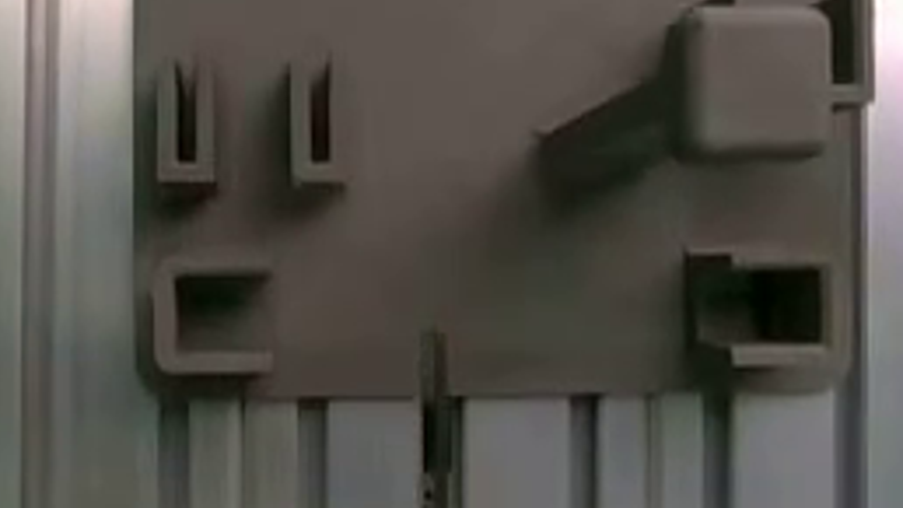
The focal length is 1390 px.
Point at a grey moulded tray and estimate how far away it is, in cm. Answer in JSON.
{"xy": [502, 5], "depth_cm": 40.0}
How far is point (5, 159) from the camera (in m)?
0.395
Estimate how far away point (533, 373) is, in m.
0.400
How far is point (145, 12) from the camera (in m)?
0.395
